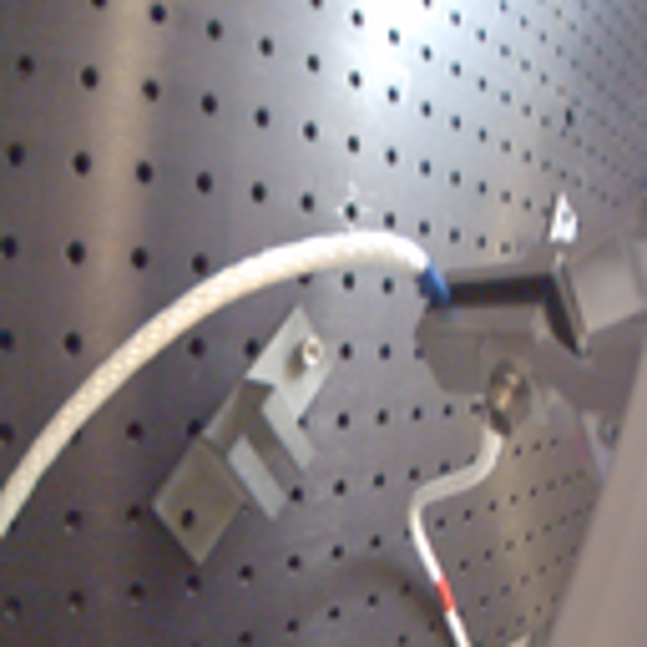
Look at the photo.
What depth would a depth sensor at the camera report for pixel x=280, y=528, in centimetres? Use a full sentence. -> Relative to the camera, pixel x=280, y=528 sits at a depth of 23.0 cm.
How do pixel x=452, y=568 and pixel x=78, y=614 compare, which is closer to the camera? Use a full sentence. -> Pixel x=452, y=568 and pixel x=78, y=614 differ in depth, and the closer of them is pixel x=78, y=614.
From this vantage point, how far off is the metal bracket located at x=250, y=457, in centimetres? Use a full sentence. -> The metal bracket located at x=250, y=457 lies at roughly 18.9 cm from the camera.
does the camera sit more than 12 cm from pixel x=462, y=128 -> yep
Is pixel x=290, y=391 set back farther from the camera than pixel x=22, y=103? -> yep
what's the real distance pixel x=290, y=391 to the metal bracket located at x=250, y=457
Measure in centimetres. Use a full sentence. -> Taking depth into account, pixel x=290, y=391 and the metal bracket located at x=250, y=457 are 4.2 cm apart.
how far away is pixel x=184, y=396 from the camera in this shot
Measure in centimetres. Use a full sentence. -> The range from the camera to pixel x=184, y=396 is 20.2 cm.
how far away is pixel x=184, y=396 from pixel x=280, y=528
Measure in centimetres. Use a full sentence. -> Measured point to point, pixel x=280, y=528 and pixel x=184, y=396 are 6.5 cm apart.
